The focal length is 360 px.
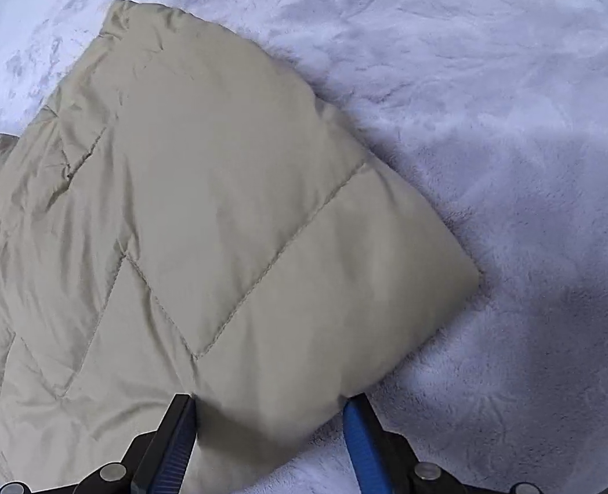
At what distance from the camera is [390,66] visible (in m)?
0.140

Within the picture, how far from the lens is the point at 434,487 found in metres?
0.065

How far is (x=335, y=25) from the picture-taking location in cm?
15.0

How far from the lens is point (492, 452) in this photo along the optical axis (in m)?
0.105

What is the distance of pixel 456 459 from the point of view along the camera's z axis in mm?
109

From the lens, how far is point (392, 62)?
140 mm

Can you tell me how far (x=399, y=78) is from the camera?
139mm

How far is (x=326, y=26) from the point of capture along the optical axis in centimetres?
15.2
